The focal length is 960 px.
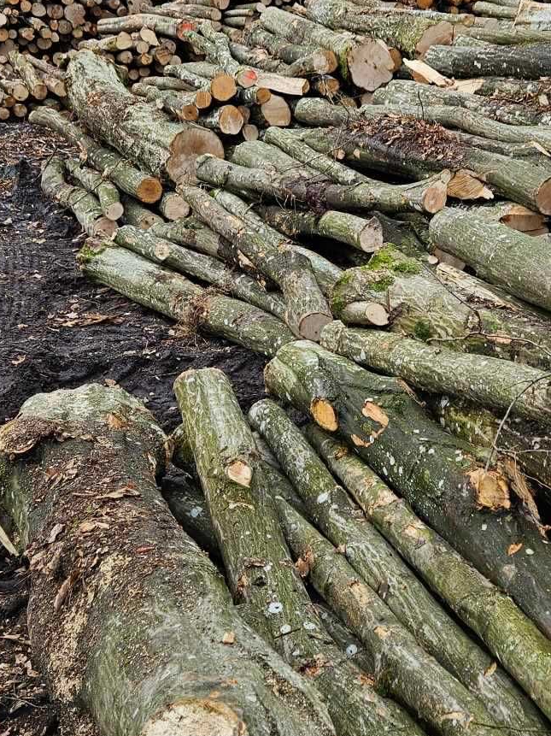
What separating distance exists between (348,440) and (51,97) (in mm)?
10858

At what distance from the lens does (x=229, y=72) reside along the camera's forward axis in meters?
8.75

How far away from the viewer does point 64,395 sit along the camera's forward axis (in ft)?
14.0

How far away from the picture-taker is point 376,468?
388 cm

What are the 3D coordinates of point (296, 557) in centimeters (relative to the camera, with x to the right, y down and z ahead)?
(9, 68, 363)

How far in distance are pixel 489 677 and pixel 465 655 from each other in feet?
0.37

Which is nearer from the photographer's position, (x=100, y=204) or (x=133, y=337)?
(x=133, y=337)

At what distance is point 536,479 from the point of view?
343cm

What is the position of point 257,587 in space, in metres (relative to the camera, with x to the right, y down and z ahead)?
(-0.05, 0.72, 3.37)

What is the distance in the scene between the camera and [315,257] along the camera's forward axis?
5935mm

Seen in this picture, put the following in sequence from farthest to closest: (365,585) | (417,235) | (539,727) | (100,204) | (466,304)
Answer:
1. (100,204)
2. (417,235)
3. (466,304)
4. (365,585)
5. (539,727)

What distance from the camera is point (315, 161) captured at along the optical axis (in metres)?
6.64

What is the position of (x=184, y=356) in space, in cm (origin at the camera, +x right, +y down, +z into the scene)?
(-53, -9, 598)

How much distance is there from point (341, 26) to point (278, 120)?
1.81 meters

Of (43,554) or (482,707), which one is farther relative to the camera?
(43,554)

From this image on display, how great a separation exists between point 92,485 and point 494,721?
164 cm

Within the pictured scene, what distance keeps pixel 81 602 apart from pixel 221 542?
2.17 feet

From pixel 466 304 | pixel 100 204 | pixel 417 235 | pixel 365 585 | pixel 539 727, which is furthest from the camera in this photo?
pixel 100 204

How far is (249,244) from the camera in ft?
20.6

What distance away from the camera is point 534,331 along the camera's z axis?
12.9 feet

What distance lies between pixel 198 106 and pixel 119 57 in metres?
4.18

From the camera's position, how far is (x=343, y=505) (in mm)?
3761
